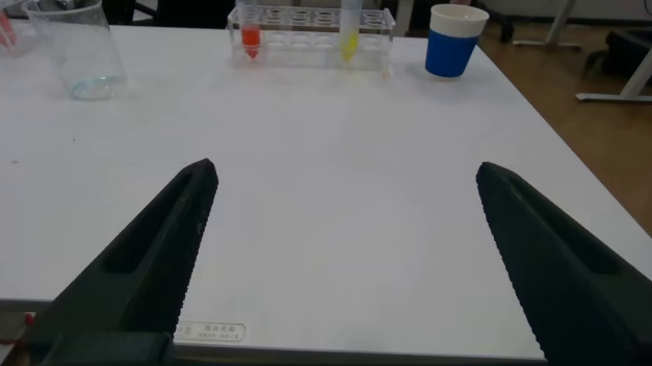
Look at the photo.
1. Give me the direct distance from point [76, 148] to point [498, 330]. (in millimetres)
approximately 432 mm
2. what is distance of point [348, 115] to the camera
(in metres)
approximately 0.43 m
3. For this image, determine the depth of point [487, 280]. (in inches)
approximately 10 in
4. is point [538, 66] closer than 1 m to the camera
no
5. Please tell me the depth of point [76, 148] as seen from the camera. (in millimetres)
approximately 358 mm
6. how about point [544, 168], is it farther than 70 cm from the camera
no
